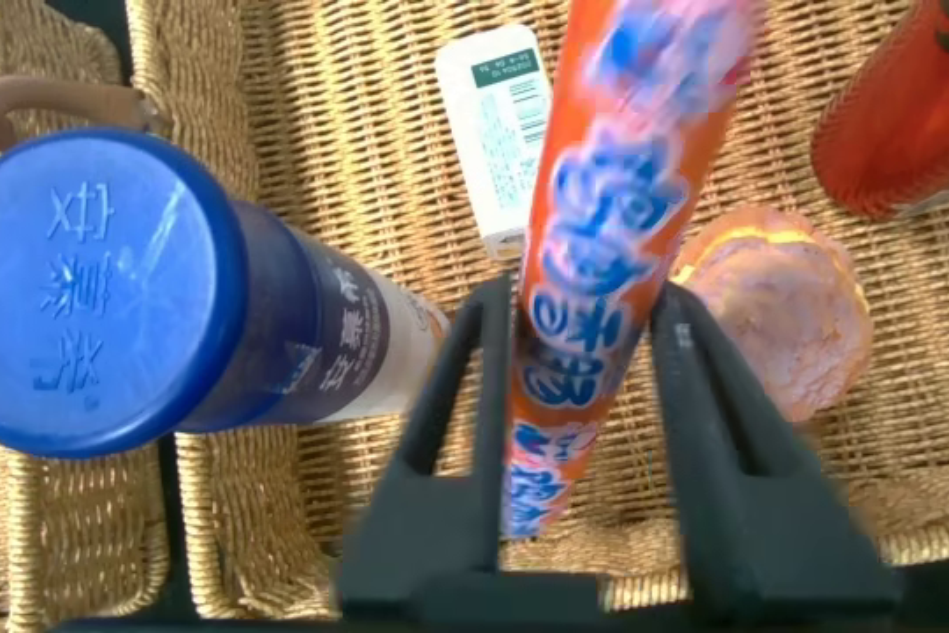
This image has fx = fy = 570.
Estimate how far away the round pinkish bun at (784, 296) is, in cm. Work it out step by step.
Actual size ≈ 7.4 cm
Endpoints: (720, 217), (854, 382)
Size in pixels = √((854 - 720)² + (382 - 217)²) = 213 px
Depth = focal length · actual size / size in pixels = 570 · 7.4 / 213 = 19.8 cm
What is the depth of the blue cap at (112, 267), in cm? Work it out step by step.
Actual size ≈ 4.6 cm
Endpoints: (112, 130), (112, 451)
Size in pixels = 451 - 130 = 321 px
Depth = focal length · actual size / size in pixels = 570 · 4.6 / 321 = 8.2 cm
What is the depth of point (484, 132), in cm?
21.7
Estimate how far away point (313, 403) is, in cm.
12.6
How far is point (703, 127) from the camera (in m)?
0.08
